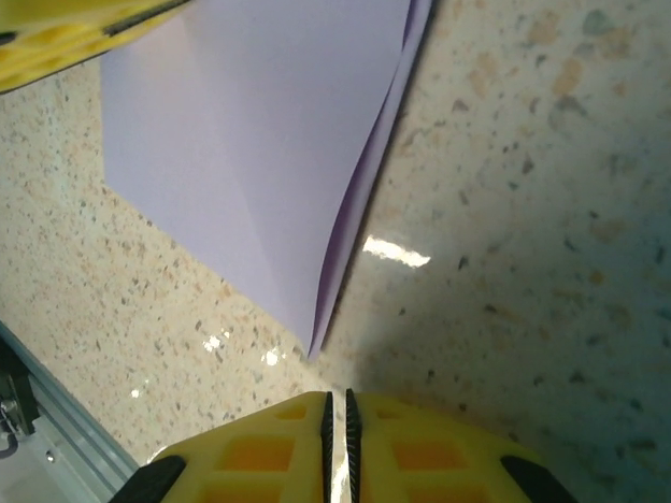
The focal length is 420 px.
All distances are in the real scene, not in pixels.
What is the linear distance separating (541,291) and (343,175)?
0.132ft

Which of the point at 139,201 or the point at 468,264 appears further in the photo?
the point at 139,201

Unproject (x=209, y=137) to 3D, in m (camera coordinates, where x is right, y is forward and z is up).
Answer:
(-0.031, 0.102, 0.028)

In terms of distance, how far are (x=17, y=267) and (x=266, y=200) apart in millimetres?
216

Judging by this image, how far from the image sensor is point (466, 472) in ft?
0.190

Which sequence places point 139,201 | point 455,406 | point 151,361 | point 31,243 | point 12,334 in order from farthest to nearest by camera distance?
1. point 12,334
2. point 31,243
3. point 151,361
4. point 139,201
5. point 455,406

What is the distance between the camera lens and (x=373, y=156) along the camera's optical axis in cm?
7.6

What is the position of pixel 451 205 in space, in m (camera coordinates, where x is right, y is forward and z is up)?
(0.019, 0.070, 0.008)

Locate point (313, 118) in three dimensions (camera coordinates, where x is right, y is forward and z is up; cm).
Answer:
(-0.4, 8.2, 2.6)

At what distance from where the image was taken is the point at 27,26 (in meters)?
0.067

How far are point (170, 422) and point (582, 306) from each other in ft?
0.526

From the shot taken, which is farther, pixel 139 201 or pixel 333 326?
pixel 139 201

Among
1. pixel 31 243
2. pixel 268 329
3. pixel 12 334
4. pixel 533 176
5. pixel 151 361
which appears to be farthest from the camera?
pixel 12 334

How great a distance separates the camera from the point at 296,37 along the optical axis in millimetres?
79

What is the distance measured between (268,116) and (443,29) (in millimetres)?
40

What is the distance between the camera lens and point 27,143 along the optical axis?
6.78 inches

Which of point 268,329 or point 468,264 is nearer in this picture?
point 468,264

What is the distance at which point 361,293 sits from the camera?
0.287ft

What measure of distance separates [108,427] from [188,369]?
0.116m

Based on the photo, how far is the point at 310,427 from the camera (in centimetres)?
7.1

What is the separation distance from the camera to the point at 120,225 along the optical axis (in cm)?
14.3

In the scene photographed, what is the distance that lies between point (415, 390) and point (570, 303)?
3.7cm

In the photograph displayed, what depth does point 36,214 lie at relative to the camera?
19.1 cm
